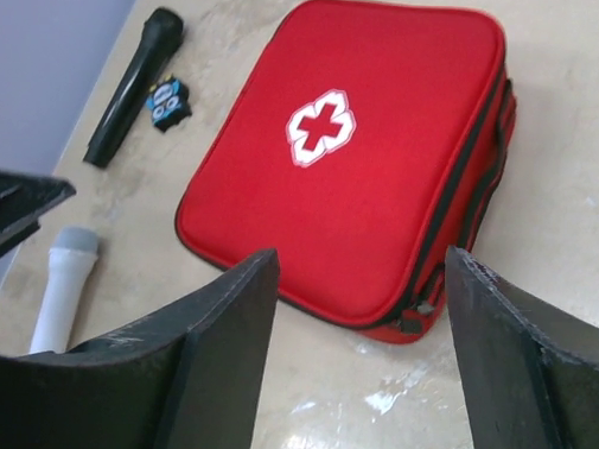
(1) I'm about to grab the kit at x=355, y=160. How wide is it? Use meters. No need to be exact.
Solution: 0.23 meters
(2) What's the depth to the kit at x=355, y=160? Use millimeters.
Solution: 331 millimeters
